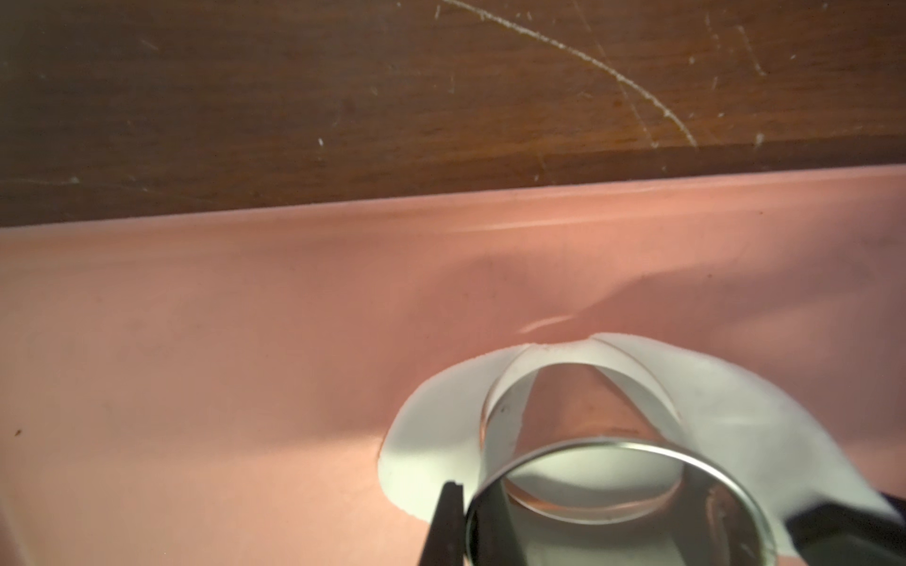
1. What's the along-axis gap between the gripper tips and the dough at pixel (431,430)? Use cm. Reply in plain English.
2.1 cm forward.
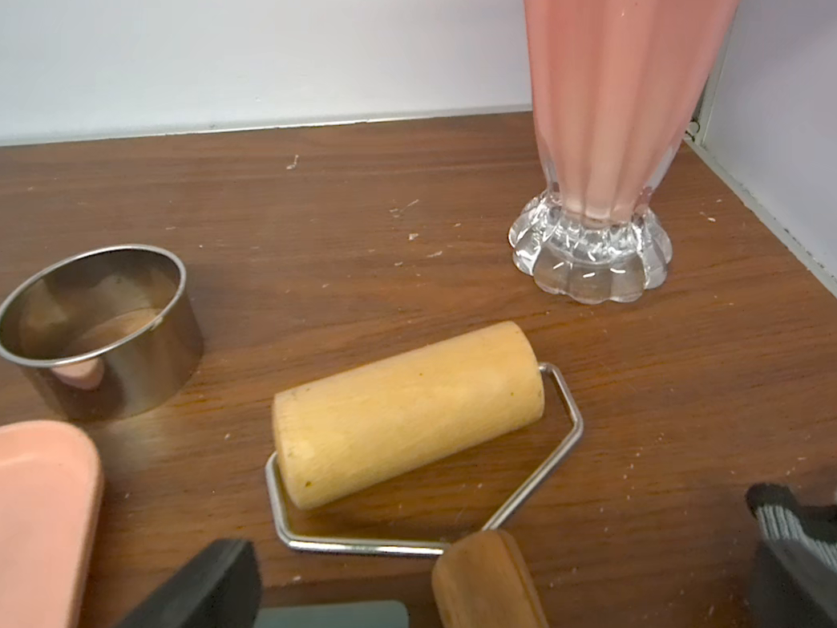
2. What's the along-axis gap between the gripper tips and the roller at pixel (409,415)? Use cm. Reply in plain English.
8.4 cm forward.
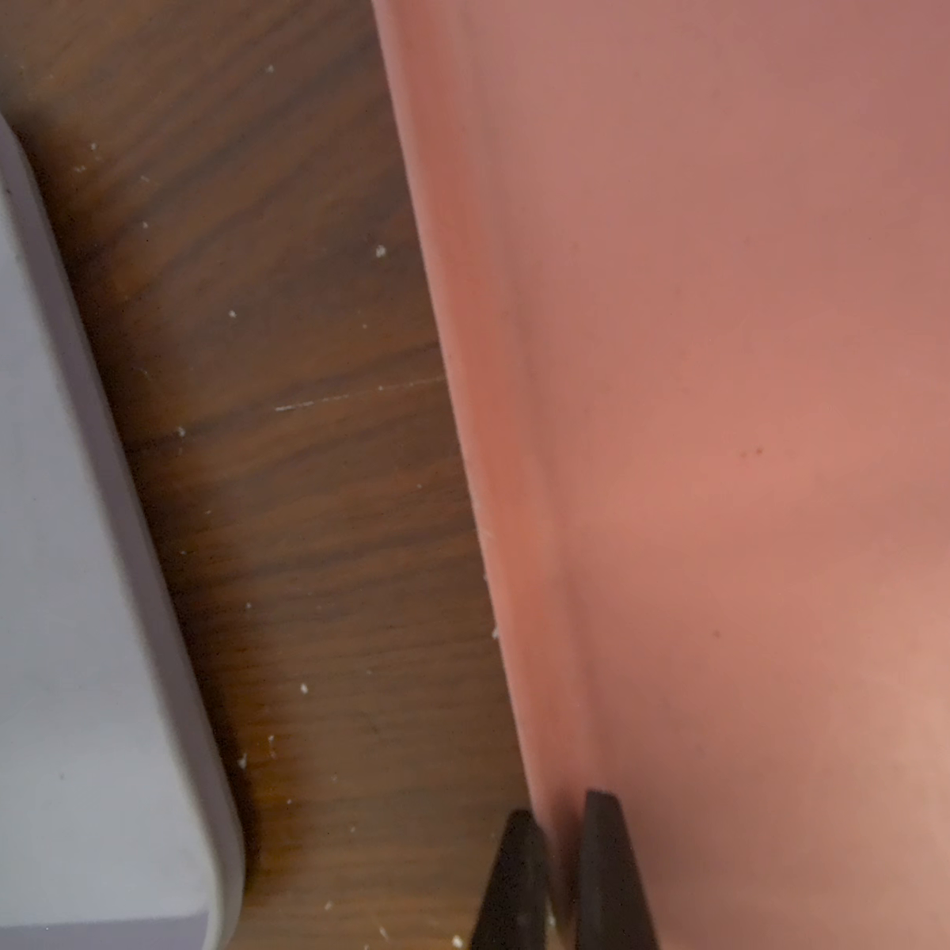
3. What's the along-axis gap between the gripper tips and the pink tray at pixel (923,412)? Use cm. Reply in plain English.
1.0 cm forward.
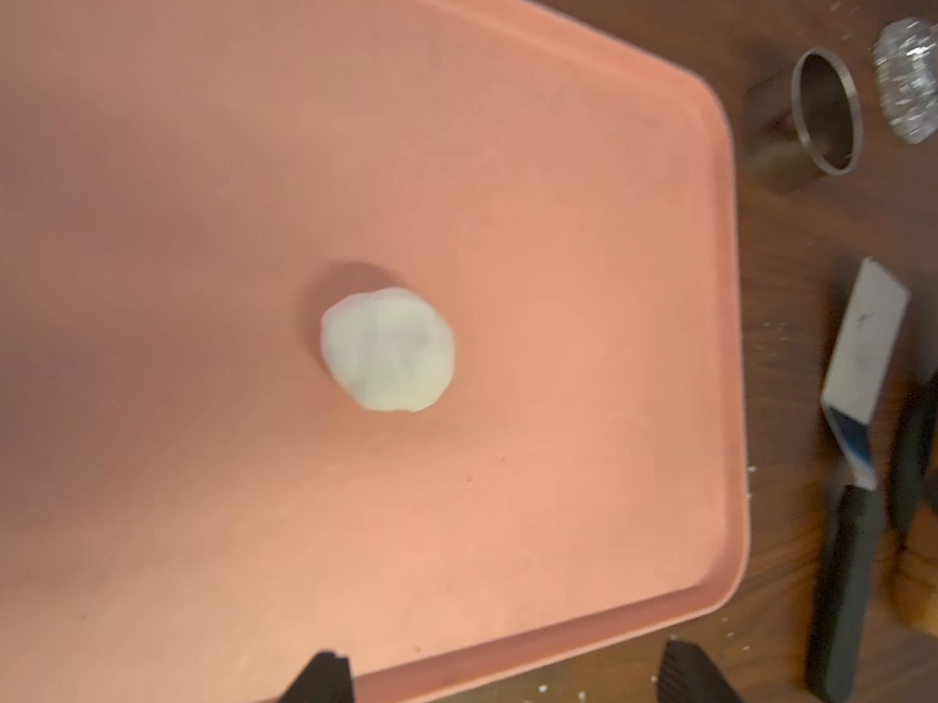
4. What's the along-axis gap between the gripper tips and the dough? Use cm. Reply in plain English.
10.3 cm forward.
